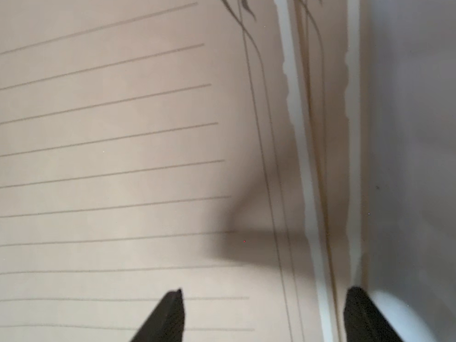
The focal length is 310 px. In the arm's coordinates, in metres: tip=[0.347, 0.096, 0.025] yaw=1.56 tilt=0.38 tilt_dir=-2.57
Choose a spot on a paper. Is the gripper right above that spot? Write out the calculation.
Paper: pixel (67, 90)
Where the gripper would land: (264, 286)
Error right in the picture ~ -0.072 m
Error up in the picture ~ 0.060 m
Picture right, in the arm's axes = (cos(yaw), sin(yaw)) = (cos(1.56), sin(1.56)) = (0.011, 1.000)
Picture up, in the arm's axes = (-sin(yaw), cos(yaw)) = (-1.000, 0.011)
Move = error right * picture right + error up * picture up = -0.072 * (0.011, 1.000) + 0.060 * (-1.000, 0.011) = (-0.061, -0.071) m
Goal = tip + move = (0.347, 0.096) + (-0.061, -0.071) = (0.286, 0.025) m
Distance to move = sqrt((-0.061)**2 + (-0.071)**2) = 0.094 m
Lined up (within 0.02 m)? 0.094 >= 0.02, so no
